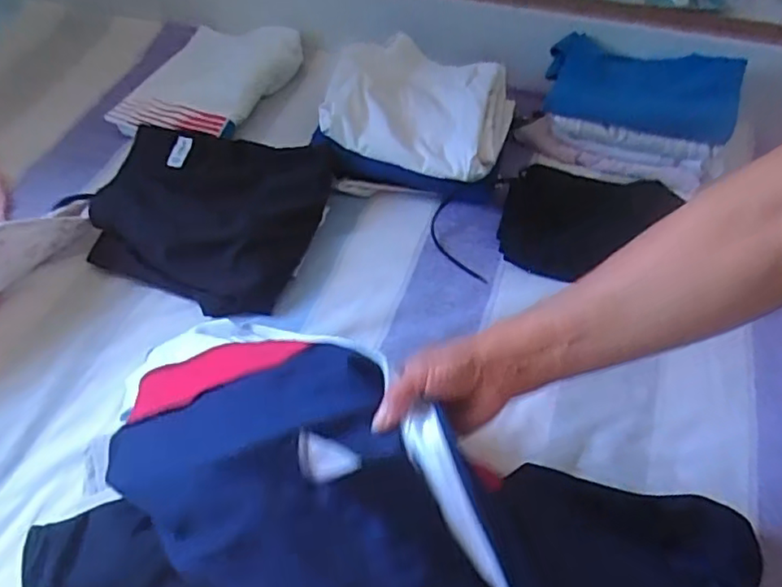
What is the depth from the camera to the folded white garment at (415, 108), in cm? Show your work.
Opposite edges: (330, 78), (507, 135)
Actual span across the line of sight ~ 26.0 cm
Apparent span = sqrt((507 - 330)**2 + (135 - 78)**2) = 186 px
Focal length ~ 610 px
Depth = focal length * actual span / apparent span = 610 * 26.0 / 186 = 85.3 cm
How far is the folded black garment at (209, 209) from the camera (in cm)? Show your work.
Opposite edges: (88, 211), (324, 211)
Actual span across the line of sight ~ 31.0 cm
Apparent span = 324 - 88 = 236 px
Depth = focal length * actual span / apparent span = 610 * 31.0 / 236 = 80.1 cm
